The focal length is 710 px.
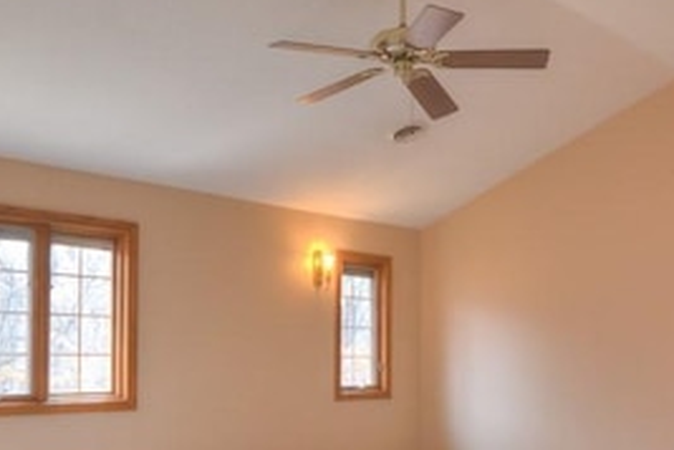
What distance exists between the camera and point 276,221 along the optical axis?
639 centimetres

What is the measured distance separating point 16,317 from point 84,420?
0.87 m

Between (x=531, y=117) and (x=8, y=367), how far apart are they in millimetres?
4348

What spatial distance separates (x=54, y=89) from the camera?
4.27 m

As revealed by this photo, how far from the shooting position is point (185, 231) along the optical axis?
18.9ft

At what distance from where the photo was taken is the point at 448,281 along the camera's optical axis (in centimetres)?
726

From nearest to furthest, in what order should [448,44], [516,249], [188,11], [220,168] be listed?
1. [188,11]
2. [448,44]
3. [220,168]
4. [516,249]

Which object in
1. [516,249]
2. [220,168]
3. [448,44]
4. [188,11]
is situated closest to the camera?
[188,11]

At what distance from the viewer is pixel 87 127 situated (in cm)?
473

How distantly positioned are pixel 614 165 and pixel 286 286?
296cm

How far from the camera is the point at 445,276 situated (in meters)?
7.30

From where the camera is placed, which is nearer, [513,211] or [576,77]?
[576,77]

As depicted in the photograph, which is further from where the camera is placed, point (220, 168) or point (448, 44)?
point (220, 168)

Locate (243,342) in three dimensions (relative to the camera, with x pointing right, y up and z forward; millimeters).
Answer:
(-801, -1012, 5941)

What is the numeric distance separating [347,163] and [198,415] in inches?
92.8

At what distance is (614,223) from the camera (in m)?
6.16

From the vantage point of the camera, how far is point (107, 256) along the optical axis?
17.8 ft

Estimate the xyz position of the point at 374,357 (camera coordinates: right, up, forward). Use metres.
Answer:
(0.37, -1.37, 7.14)

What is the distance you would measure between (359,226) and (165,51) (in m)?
3.31

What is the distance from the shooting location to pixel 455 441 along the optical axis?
6.89 meters

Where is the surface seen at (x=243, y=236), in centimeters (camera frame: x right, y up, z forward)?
(-81, -13, 613)

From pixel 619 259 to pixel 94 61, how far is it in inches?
172
